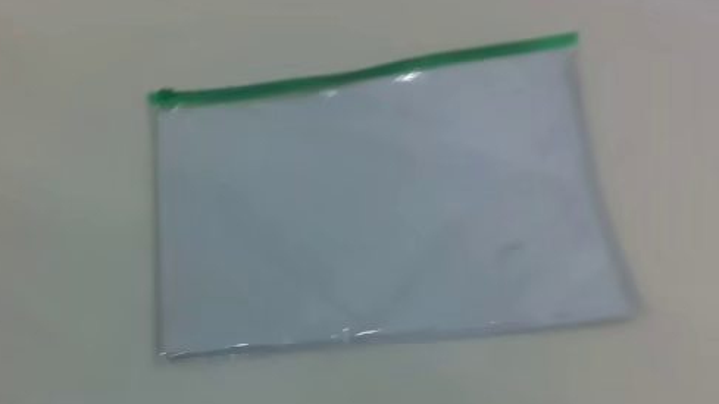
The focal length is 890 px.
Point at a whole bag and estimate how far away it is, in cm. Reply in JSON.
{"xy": [380, 204], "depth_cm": 60.4}
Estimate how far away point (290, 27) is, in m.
0.683
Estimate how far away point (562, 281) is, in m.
0.566
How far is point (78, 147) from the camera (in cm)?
64.5
